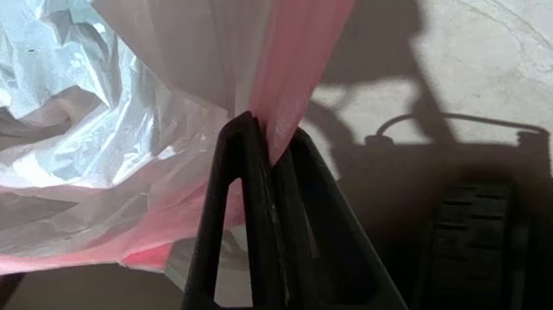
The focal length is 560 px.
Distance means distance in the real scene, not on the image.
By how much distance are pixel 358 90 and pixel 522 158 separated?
0.151 metres

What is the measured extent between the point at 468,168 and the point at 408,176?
0.191ft

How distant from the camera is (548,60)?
0.416 meters

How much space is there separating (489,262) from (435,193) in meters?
0.130

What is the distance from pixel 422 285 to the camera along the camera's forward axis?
0.471 meters

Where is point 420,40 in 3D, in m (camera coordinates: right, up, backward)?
(0.108, 0.087, -0.436)

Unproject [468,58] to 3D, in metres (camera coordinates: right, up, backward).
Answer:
(0.143, 0.073, -0.436)

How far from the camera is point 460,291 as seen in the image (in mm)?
452

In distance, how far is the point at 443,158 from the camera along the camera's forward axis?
52.7 centimetres

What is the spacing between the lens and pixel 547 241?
22.42 inches

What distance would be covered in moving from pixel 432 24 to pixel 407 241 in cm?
24.9

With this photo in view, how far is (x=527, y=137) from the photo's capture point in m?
0.477

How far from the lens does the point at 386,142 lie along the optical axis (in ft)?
1.758

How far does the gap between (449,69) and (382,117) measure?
0.269 feet

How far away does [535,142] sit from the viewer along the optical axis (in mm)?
479

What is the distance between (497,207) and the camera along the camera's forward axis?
18.64 inches

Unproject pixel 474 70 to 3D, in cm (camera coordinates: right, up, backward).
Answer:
(15.0, 6.5, -44.2)
